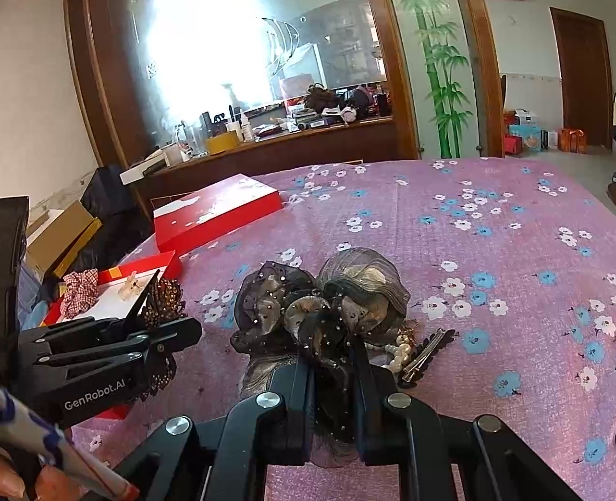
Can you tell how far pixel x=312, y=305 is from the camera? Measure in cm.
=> 11.5cm
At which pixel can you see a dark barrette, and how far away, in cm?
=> x=429, y=352, 19.8cm
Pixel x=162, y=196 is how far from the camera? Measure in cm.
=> 116.4cm
